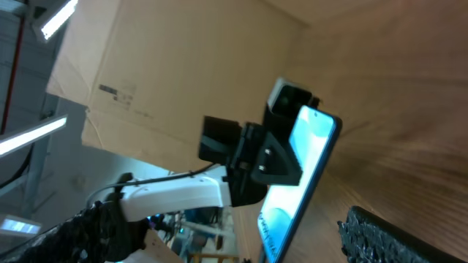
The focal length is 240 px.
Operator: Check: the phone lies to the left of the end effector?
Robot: no
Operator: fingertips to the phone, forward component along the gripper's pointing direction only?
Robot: 13.0 cm
